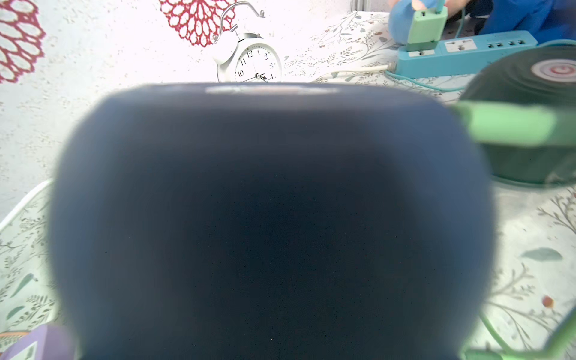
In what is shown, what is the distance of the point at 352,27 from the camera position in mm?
503

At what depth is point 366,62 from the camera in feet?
1.278

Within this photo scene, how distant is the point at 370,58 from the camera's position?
0.396 meters

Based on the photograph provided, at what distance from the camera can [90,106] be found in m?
0.409

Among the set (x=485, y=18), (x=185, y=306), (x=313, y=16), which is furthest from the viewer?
(x=313, y=16)

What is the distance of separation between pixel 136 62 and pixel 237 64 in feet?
0.837

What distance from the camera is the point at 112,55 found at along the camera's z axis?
389 millimetres

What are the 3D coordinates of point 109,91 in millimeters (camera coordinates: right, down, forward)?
(-336, -167, 412)

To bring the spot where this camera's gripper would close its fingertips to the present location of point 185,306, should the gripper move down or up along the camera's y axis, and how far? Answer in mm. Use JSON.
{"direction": "up", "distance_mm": 21}

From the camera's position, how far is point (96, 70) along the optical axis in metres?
0.387

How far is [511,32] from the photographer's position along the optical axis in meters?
0.283

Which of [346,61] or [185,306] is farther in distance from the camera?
[346,61]

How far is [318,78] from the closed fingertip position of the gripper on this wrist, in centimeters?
40.0

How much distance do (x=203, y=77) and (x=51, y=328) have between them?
18.76 inches

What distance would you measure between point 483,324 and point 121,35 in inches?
23.96

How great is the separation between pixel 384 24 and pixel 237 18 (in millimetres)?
341

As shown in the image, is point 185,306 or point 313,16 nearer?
point 185,306

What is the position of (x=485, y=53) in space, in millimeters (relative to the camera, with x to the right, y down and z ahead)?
(289, -160, 275)

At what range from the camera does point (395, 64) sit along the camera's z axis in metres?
0.353

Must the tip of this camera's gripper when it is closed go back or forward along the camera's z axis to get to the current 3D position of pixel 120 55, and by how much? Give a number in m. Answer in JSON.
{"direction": "forward", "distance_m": 0.299}

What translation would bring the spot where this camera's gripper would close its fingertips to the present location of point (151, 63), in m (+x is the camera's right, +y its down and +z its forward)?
(-0.258, -0.278, 0.330)

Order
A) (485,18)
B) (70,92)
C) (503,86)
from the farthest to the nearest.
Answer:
(70,92) > (485,18) > (503,86)

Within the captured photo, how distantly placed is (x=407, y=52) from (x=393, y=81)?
45 mm

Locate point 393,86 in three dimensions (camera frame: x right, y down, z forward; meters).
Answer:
(0.194, -0.141, 0.327)

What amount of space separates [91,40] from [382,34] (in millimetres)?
576

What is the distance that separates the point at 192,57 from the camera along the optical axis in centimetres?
45.9

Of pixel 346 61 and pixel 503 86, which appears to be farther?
pixel 346 61
